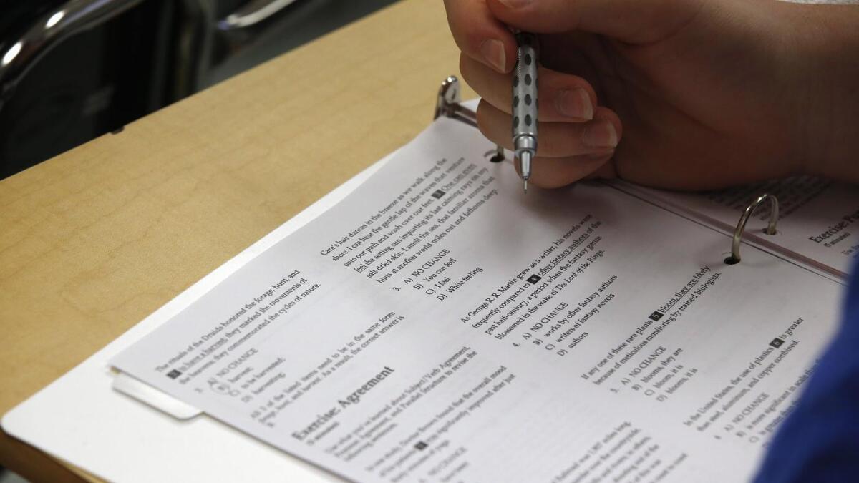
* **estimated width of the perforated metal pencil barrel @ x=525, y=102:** 0.008 metres
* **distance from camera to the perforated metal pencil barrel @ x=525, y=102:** 0.539 metres
